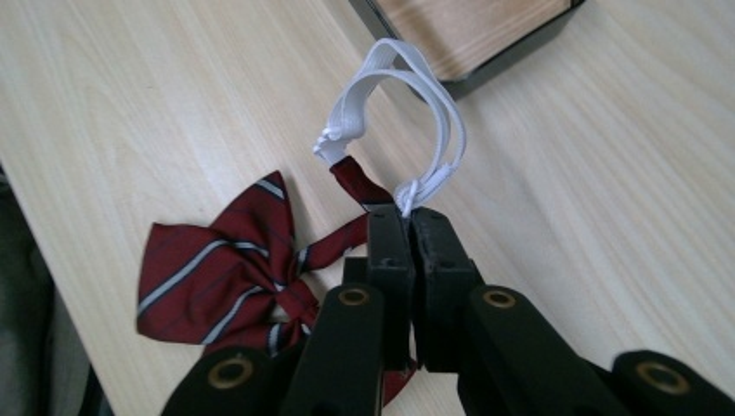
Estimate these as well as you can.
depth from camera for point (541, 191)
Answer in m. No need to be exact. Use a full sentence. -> As far as I can tell, point (541, 191) is 0.20 meters from the camera.
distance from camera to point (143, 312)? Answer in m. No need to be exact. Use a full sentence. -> Point (143, 312) sits 0.20 meters from the camera.
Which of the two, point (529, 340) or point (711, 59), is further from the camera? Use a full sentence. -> Depth comparison of point (529, 340) and point (711, 59): the farther is point (711, 59).
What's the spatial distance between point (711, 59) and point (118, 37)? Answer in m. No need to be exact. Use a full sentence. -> Point (118, 37) lies at a distance from point (711, 59) of about 0.34 meters.
